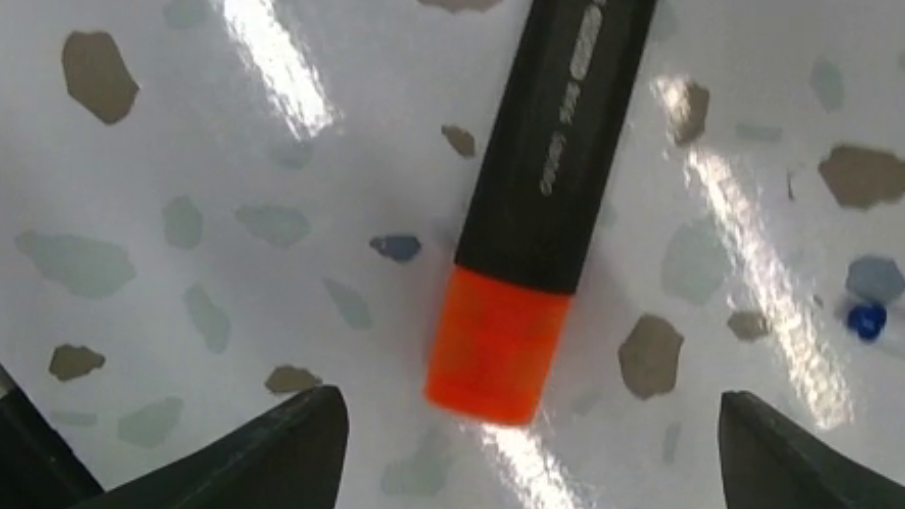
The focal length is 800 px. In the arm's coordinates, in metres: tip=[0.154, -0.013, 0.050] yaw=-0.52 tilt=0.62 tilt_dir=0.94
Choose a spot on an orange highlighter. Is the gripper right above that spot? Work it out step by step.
Orange highlighter: pixel (526, 238)
Spot straight below the gripper: (523, 368)
Gap right in the picture ≈ 0.001 m
Gap up in the picture ≈ 0.029 m
Picture right, in the arm's axes = (cos(yaw), sin(yaw)) = (cos(-0.52), sin(-0.52)) = (0.868, -0.497)
Picture up, in the arm's axes = (-sin(yaw), cos(yaw)) = (0.497, 0.868)
Move = gap right · picture right + gap up · picture up = 0.001 · (0.868, -0.497) + 0.029 · (0.497, 0.868) = (0.015, 0.025) m
Goal = tip + move = (0.154, -0.013) + (0.015, 0.025) = (0.169, 0.012) m
Length of the move = √(0.015² + 0.025²) = 0.029 m
Lined up (within 0.02 m)? 0.029 ≥ 0.02, so no
